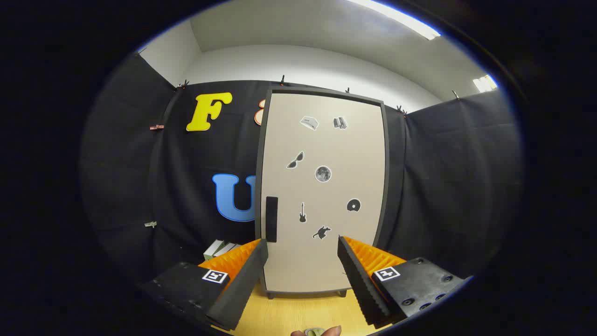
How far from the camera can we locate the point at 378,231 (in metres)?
0.378

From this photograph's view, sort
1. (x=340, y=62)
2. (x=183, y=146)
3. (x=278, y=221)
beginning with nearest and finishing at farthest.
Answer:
(x=278, y=221), (x=183, y=146), (x=340, y=62)

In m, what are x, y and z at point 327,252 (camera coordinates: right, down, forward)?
(0.071, 0.250, 0.372)

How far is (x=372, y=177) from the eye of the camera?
14.96 inches

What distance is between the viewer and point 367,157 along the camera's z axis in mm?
381

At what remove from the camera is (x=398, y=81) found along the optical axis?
1.164 metres

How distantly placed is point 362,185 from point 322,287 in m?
0.419

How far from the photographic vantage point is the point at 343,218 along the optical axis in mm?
375

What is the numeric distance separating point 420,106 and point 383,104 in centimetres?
147.0

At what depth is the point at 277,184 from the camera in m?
0.368

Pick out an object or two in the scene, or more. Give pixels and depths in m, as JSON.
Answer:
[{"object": "tall cabinet", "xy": [322, 195], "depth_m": 0.374}, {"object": "black vertical handle", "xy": [271, 220], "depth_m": 0.357}]

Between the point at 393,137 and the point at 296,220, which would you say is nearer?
the point at 296,220

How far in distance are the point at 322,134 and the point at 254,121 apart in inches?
23.48

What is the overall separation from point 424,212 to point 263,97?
1.401m

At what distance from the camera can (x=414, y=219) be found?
87.2cm

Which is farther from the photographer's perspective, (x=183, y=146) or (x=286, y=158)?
(x=183, y=146)

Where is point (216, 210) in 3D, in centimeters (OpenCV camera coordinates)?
(-49.5, 24.3, 76.7)

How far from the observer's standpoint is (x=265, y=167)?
0.368 metres
